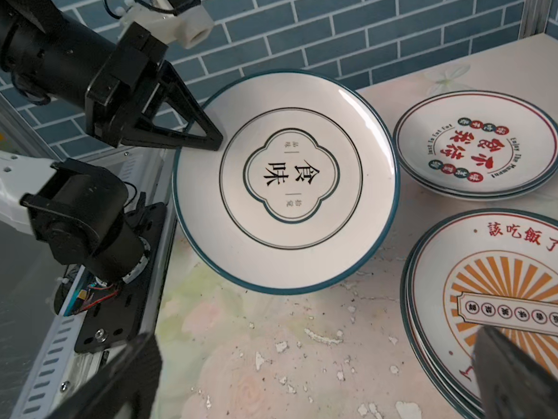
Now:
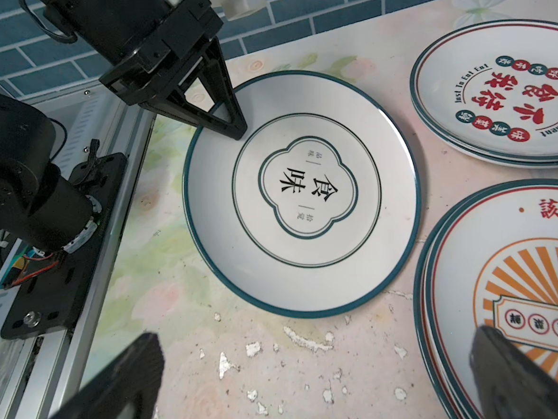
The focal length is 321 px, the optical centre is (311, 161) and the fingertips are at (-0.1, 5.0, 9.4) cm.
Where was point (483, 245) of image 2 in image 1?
[449, 257]
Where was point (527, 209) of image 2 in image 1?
[479, 230]
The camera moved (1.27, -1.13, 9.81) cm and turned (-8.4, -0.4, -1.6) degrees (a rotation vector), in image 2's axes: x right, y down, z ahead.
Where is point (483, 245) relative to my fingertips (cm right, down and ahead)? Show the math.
In image 1: (449, 257)
Lens distortion: small
Corrected for the turn = (449, 257) rotated by (8.4, 0.4, 1.6) degrees = (445, 211)
Disparity in x = 445 - 483 = -38 px
Pixels from centre = 445 - 311 = 134 px
Depth = (focal length · move right - pixels from centre · move ahead) / disparity = (321 · 1.27 - 134 · 9.81) / (-38) = (407.67 - 1314.54) / (-38) = -906.87 / (-38) = 23.9 cm
Right of the camera ≈ 12.8 cm
Down from the camera ≈ 5.7 cm
Offset = (right, down, depth) - fingertips = (12.8, 5.7, 23.9) - (-0.1, 5.0, 9.4) = (12.9, 0.7, 14.5) cm
Would closing now pinch that exact spot? no
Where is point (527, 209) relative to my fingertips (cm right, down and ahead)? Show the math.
In image 1: (479, 230)
Lens distortion: small
Corrected for the turn = (479, 230) rotated by (8.4, 0.4, 1.6) degrees = (477, 187)
Disparity in x = 477 - 527 = -50 px
Pixels from centre = 477 - 311 = 166 px
Depth = (focal length · move right - pixels from centre · move ahead) / disparity = (321 · 1.27 - 166 · 9.81) / (-50) = (407.67 - 1628.46) / (-50) = -1220.79 / (-50) = 24.4 cm
Right of the camera ≈ 16.4 cm
Down from the camera ≈ 3.3 cm
Offset = (right, down, depth) - fingertips = (16.4, 3.3, 24.4) - (-0.1, 5.0, 9.4) = (16.5, -1.7, 15.0) cm
Would closing now pinch that exact spot? no
